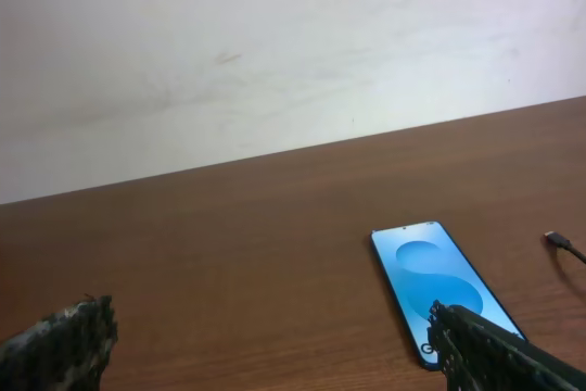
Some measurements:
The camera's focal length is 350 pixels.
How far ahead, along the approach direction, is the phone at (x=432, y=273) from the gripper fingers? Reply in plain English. Measured along the approach axis, the fingertips are short of the phone at (x=432, y=273) by 18.1cm.
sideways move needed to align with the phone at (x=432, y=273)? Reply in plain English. The off-center distance of the phone at (x=432, y=273) from the gripper centerline is 13.7cm right.
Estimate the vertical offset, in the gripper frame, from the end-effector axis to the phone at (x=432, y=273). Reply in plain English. The gripper's vertical error to the phone at (x=432, y=273), expressed in its own frame, is 12.8cm down.
